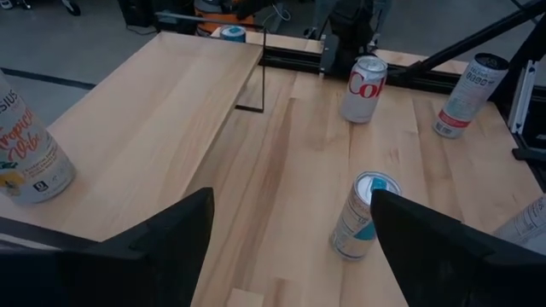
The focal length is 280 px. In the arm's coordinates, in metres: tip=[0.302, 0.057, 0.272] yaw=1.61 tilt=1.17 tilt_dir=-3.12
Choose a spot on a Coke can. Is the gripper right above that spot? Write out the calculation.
Coke can: pixel (368, 72)
Where the gripper would land: below the image
Gap right in the image ~ 0.163 m
Gap up in the image ~ 0.393 m
Image right, in the arm's axes = (cos(yaw), sin(yaw)) = (cos(1.61), sin(1.61)) = (-0.039, 0.999)
Image up, in the arm's axes = (-sin(yaw), cos(yaw)) = (-0.999, -0.039)
Move = gap right * image right + gap up * image up = 0.163 * (-0.039, 0.999) + 0.393 * (-0.999, -0.039) = (-0.399, 0.148) m
New position = tip + move = (0.302, 0.057) + (-0.399, 0.148) = (-0.097, 0.205) m
Distance to move = sqrt((-0.399)**2 + 0.148**2) = 0.426 m
Lined up (within 0.02 m)? 0.426 >= 0.02, so no
